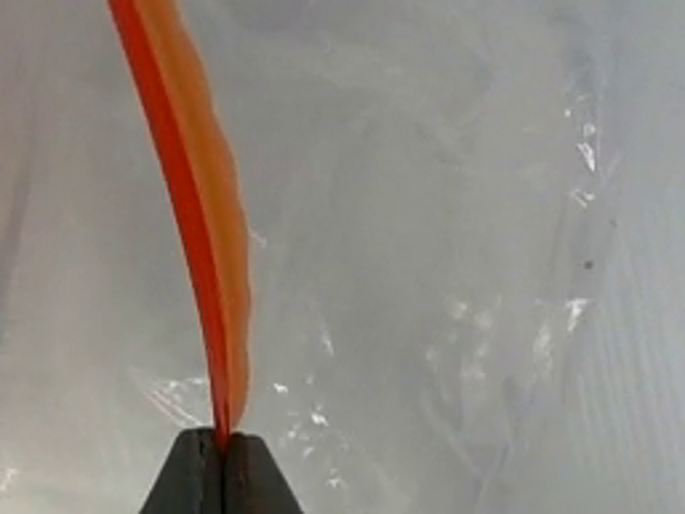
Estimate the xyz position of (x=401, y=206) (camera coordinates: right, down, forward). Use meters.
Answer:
(0.019, -0.017, 0.363)

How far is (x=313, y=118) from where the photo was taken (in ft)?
1.174

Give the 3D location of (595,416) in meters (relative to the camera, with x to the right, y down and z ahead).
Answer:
(0.088, 0.057, 0.375)

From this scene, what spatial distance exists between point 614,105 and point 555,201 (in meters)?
0.037

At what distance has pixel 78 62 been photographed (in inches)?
13.84

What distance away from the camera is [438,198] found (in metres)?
0.363

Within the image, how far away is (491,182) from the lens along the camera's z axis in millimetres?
364

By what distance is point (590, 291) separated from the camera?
37.0 cm

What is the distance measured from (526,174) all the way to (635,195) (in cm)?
3.8

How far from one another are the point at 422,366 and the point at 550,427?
0.166 ft

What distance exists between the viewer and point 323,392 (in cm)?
36.8

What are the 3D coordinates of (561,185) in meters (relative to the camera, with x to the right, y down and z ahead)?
(0.073, -0.024, 0.365)

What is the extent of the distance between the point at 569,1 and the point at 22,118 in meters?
0.187

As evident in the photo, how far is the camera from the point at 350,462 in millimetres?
372

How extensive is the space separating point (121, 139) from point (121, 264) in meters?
0.043

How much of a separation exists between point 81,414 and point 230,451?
0.247 metres

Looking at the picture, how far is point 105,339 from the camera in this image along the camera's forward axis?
1.188ft

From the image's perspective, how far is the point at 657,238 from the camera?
1.211 ft
